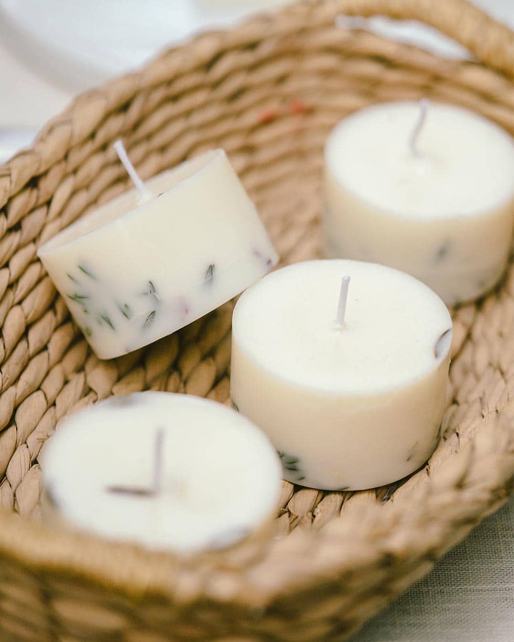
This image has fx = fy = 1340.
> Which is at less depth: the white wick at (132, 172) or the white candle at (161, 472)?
The white candle.
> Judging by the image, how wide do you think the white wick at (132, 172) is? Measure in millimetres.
3 mm.
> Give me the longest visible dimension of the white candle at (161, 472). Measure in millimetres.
68 mm.
